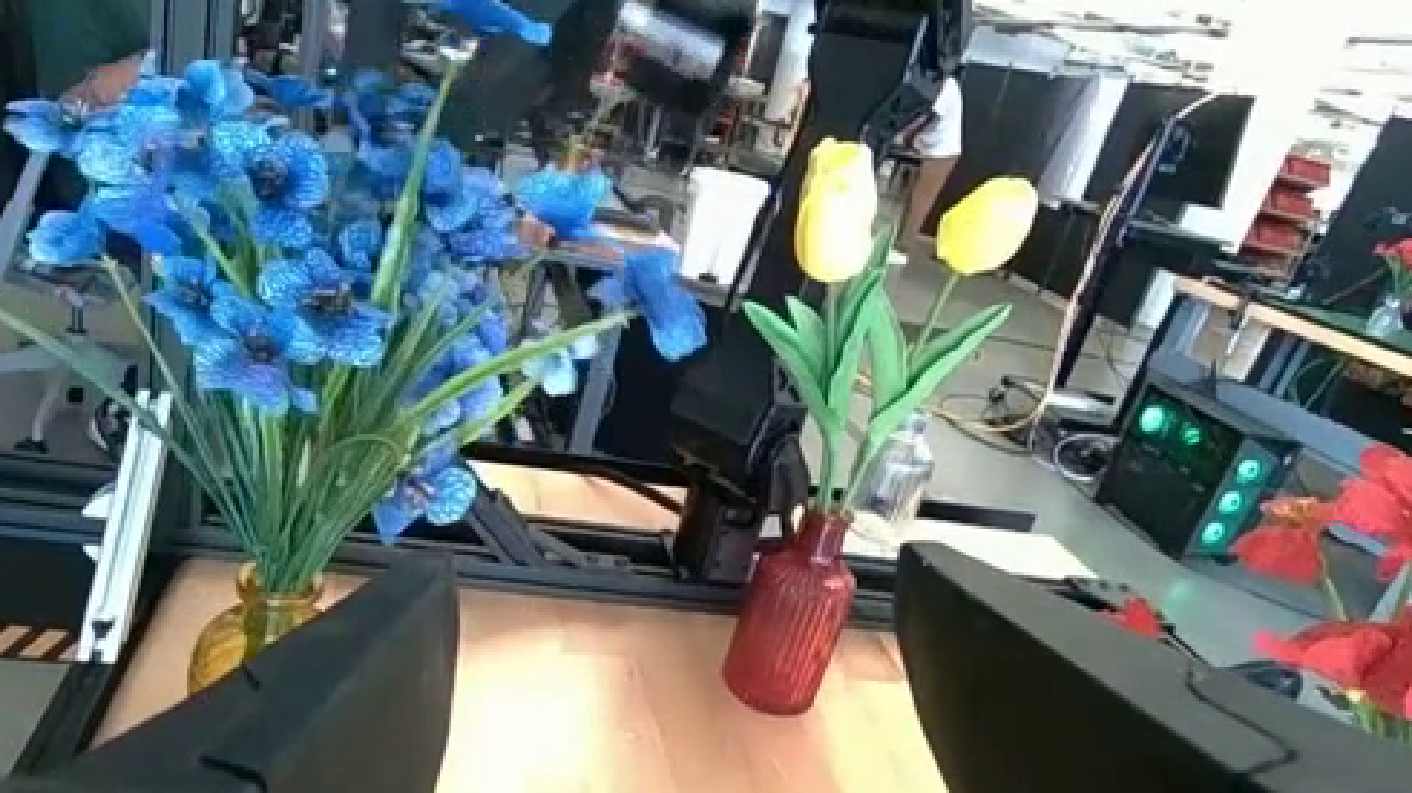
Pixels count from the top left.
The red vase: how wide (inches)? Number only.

2.3

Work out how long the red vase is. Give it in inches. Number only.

4.9

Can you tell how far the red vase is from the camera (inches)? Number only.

21.1

